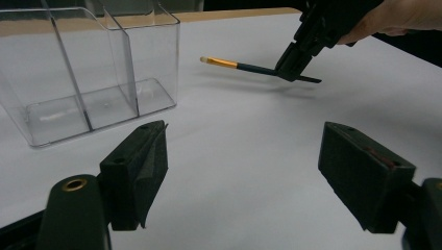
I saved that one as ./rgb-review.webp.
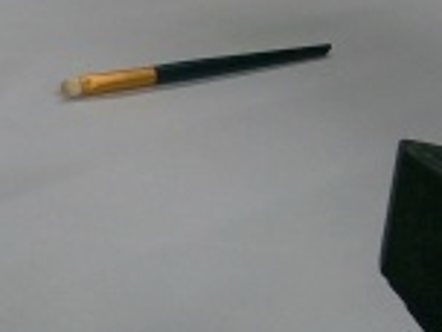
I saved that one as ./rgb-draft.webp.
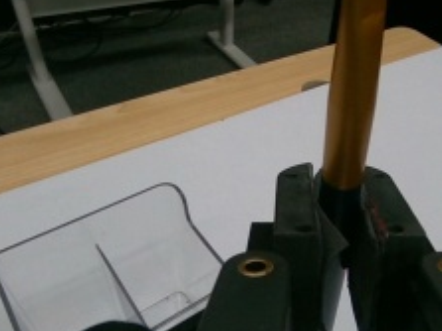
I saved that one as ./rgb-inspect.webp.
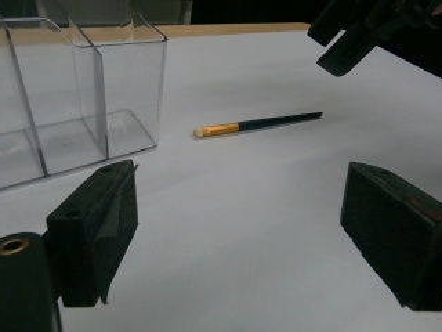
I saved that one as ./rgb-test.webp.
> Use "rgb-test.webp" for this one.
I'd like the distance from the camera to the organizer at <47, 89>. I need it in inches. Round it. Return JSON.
{"value_in": 6}
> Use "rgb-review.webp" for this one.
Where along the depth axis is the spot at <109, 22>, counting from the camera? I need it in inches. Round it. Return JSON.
{"value_in": 7}
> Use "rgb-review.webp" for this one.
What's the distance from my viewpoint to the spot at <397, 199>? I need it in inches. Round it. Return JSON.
{"value_in": 3}
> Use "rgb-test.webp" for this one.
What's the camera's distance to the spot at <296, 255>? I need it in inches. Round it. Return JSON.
{"value_in": 7}
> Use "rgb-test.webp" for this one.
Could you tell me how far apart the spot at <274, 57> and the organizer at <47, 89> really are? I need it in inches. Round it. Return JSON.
{"value_in": 13}
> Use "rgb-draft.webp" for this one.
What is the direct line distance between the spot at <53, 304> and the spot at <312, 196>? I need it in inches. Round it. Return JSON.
{"value_in": 4}
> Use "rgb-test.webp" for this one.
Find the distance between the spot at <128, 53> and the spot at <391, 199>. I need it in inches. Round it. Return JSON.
{"value_in": 6}
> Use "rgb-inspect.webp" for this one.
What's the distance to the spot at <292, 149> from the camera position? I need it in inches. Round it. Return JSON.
{"value_in": 16}
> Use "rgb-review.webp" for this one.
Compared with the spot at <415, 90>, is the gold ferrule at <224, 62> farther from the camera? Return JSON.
{"value": false}
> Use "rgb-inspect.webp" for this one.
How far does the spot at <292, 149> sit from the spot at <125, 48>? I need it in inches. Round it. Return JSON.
{"value_in": 64}
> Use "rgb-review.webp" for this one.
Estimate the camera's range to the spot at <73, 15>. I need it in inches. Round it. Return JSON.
{"value_in": 5}
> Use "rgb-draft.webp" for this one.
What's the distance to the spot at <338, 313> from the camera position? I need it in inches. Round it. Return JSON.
{"value_in": 8}
